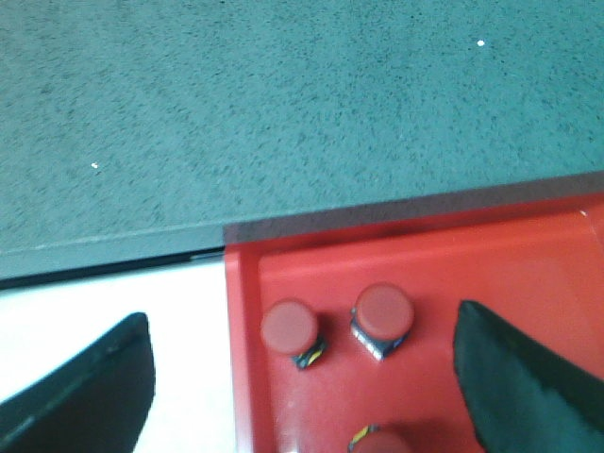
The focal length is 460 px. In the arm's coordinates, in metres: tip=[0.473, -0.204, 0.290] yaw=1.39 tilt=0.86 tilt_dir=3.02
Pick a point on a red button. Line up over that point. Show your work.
Red button: at (290, 325)
Going straight down, the gripper lands at: (339, 427)
Offset right in the picture ≈ -0.026 m
Offset up in the picture ≈ 0.054 m
Picture right, in the arm's axes = (cos(yaw), sin(yaw)) = (cos(1.39), sin(1.39)) = (0.180, 0.984)
Picture up, in the arm's axes = (-sin(yaw), cos(yaw)) = (-0.984, 0.180)
Move = offset right · picture right + offset up · picture up = -0.026 · (0.180, 0.984) + 0.054 · (-0.984, 0.180) = (-0.058, -0.016) m
Target = tip + move = (0.473, -0.204) + (-0.058, -0.016) = (0.415, -0.220) m
Distance to move = √((-0.058)² + (-0.016)²) = 0.060 m
Lined up before the move (within 0.02 m)? 0.060 ≥ 0.02, so no
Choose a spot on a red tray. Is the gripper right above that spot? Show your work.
Red tray: at (529, 260)
Going straight down, the gripper lands at: (339, 427)
Offset right in the picture ≈ 0.163 m
Offset up in the picture ≈ 0.121 m
Picture right, in the arm's axes = (cos(yaw), sin(yaw)) = (cos(1.39), sin(1.39)) = (0.180, 0.984)
Picture up, in the arm's axes = (-sin(yaw), cos(yaw)) = (-0.984, 0.180)
Move = offset right · picture right + offset up · picture up = 0.163 · (0.180, 0.984) + 0.121 · (-0.984, 0.180) = (-0.090, 0.182) m
Target = tip + move = (0.473, -0.204) + (-0.090, 0.182) = (0.383, -0.022) m
Distance to move = √((-0.090)² + 0.182²) = 0.203 m
Lined up (within 0.02 m)? 0.203 ≥ 0.02, so no
